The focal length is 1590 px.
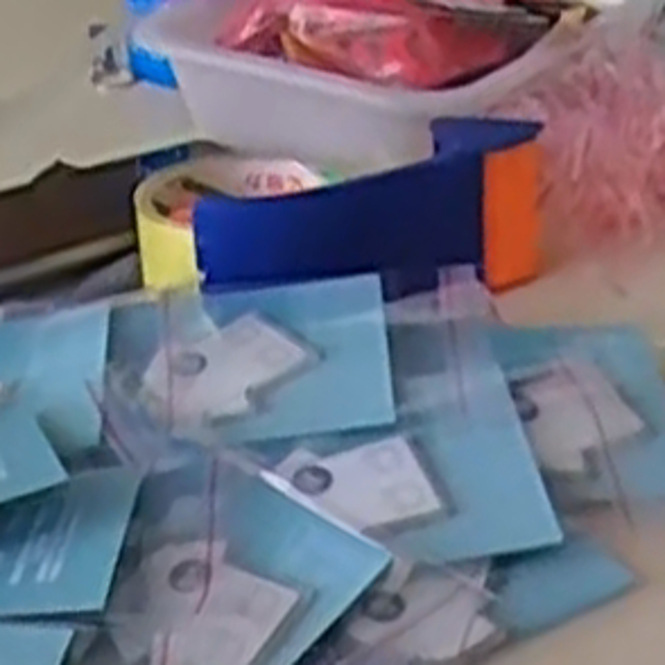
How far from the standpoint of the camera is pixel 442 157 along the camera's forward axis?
1.924 ft

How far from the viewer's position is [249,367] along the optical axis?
518 mm

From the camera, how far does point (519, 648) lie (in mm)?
436

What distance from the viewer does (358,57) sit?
67.2 cm

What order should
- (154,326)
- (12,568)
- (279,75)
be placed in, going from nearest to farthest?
(12,568), (154,326), (279,75)

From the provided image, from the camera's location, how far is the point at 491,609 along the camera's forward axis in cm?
44.1

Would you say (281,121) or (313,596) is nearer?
(313,596)

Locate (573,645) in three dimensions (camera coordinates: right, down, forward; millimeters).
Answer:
(66, 86, 436)

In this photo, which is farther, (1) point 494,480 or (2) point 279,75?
(2) point 279,75

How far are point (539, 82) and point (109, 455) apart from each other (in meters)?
0.28

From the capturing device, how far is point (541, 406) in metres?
0.51

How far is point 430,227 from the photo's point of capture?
0.57m

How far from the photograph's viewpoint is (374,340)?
53.1cm

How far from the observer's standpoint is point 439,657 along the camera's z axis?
429 mm

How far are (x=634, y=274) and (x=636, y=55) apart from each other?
10.1 centimetres

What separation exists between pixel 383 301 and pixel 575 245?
4.78 inches

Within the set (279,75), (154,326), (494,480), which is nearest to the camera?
(494,480)

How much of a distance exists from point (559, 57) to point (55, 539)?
0.34 metres

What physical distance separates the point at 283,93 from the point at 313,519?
270mm

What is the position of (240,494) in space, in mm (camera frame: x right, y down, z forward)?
(-27, 47, 465)

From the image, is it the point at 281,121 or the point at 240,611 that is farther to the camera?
the point at 281,121

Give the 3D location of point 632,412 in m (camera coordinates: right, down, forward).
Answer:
(0.096, 0.026, 0.511)

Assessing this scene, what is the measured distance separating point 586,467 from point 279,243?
144mm
